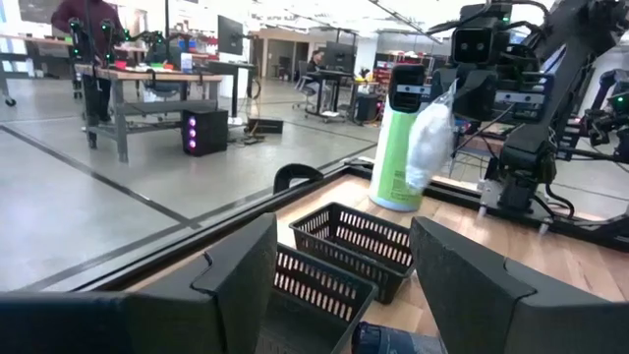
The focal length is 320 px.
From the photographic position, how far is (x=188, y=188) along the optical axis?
2.724 metres

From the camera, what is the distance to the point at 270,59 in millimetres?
5227

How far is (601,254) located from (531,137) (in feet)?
0.761

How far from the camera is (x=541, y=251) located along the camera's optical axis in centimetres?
53.3

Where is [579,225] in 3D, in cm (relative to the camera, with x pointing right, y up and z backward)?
(49.2, -8.5, -59.0)

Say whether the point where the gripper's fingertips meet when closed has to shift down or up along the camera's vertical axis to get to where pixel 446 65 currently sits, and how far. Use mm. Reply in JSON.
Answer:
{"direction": "up", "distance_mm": 166}

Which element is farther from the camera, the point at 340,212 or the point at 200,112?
the point at 200,112

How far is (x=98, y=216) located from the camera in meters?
2.124

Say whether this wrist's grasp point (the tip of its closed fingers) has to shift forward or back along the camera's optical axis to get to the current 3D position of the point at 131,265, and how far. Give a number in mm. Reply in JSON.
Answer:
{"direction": "forward", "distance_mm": 249}

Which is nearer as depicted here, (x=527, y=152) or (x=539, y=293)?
(x=539, y=293)

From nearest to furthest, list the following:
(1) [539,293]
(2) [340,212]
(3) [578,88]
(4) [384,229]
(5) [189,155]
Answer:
(1) [539,293] < (4) [384,229] < (2) [340,212] < (3) [578,88] < (5) [189,155]

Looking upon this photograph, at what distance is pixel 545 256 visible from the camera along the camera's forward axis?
0.516m

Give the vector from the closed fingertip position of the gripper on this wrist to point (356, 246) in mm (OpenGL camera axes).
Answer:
(49, -78, -361)

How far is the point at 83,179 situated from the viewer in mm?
2650

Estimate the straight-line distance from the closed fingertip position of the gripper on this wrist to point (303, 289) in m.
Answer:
0.260

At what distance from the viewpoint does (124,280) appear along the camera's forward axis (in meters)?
0.343

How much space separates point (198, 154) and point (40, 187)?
1464 millimetres

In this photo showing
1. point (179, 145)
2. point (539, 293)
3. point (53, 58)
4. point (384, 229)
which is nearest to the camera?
point (539, 293)

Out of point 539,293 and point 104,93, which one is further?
point 104,93

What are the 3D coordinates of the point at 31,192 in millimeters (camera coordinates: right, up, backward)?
(-2118, -90, -2344)

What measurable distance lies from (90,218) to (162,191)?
1.979 feet

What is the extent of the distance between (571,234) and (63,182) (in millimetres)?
3218

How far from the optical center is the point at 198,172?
3.108 meters

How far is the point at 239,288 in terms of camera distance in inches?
2.67

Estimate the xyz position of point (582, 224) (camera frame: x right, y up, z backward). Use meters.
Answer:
(0.501, -0.084, -0.593)

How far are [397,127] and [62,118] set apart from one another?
513.0 cm

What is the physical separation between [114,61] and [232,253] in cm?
377.9
